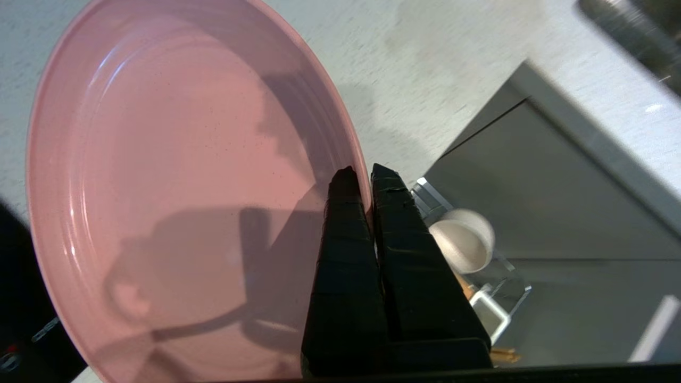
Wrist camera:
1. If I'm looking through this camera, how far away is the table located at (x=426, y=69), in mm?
Approximately 382 millimeters.
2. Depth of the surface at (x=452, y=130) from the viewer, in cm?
I'd say 37.1 centimeters.
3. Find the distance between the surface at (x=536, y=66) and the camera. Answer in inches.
The depth is 15.8 inches.
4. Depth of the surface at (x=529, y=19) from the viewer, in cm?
The depth is 41.5 centimeters.
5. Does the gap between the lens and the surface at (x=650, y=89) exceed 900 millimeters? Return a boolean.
false
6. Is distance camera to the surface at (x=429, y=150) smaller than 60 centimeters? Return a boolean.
true
